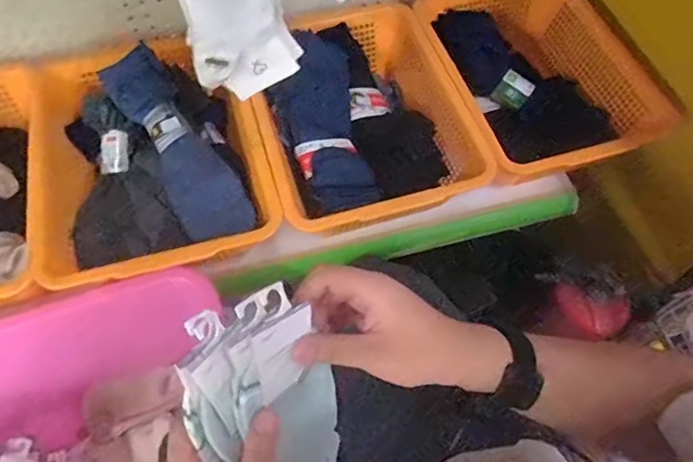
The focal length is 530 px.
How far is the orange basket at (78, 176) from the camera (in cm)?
73.7
